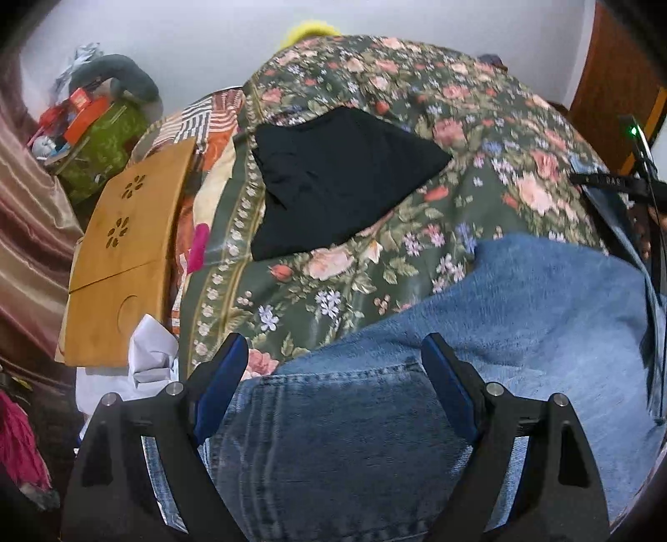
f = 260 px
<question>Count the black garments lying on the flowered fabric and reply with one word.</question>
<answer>One</answer>
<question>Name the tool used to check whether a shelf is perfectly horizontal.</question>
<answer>A spirit level</answer>
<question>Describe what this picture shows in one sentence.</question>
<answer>A gripper with two dark fingers is positioned over blue denim on a bed with a floral cover, with a black garment and a wooden tray-like board lying nearby.</answer>
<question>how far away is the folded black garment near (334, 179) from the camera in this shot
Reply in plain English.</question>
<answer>The range from the camera to the folded black garment near (334, 179) is 30.8 cm.</answer>
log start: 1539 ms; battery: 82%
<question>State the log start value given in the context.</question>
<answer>The log start is 1539 ms.</answer>
